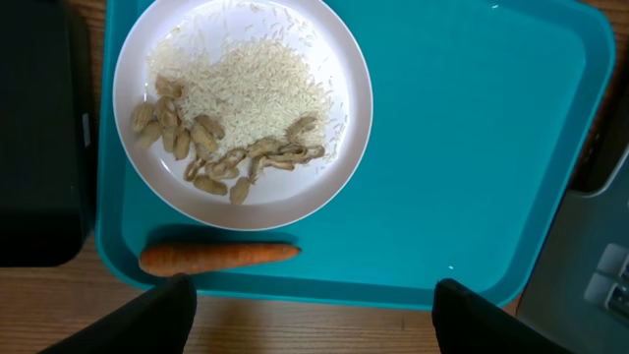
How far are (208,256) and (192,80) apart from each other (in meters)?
0.138

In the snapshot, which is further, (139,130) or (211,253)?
(211,253)

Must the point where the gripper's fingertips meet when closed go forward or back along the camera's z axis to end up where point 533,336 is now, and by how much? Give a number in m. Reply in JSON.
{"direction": "back", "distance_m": 0.034}

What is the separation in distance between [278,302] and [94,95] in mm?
233

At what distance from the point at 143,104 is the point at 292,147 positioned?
11.2 centimetres

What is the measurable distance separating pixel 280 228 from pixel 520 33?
271 millimetres

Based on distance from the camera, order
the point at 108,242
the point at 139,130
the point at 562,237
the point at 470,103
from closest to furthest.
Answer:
1. the point at 139,130
2. the point at 108,242
3. the point at 470,103
4. the point at 562,237

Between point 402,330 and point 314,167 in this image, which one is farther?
point 402,330

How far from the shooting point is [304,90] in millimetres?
247

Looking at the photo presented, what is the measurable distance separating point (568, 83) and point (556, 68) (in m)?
0.021

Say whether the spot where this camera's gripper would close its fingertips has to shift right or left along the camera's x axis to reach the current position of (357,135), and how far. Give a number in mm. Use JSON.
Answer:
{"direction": "right", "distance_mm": 35}

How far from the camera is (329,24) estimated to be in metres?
0.233

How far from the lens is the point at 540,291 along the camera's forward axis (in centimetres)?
34.8

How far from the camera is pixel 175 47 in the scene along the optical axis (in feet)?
0.745

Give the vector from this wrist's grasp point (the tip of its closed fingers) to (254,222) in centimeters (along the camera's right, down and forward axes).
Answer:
(-5.0, 0.3, 16.9)

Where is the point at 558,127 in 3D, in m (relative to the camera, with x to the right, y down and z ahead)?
(0.238, -0.050, 0.309)

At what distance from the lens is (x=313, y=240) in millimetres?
294

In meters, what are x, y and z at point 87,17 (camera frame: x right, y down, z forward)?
(-0.158, -0.111, 0.219)

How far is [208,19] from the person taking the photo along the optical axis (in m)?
0.227

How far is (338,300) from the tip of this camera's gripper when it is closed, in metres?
0.221

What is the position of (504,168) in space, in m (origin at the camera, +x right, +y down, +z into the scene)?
(0.185, -0.009, 0.311)

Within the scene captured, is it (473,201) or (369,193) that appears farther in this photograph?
(473,201)

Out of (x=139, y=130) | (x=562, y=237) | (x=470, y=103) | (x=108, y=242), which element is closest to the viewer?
(x=139, y=130)

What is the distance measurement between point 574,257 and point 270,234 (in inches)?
12.07

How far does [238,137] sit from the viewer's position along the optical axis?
241 millimetres

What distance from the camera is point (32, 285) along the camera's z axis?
260 millimetres

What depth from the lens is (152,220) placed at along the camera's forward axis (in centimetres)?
26.2
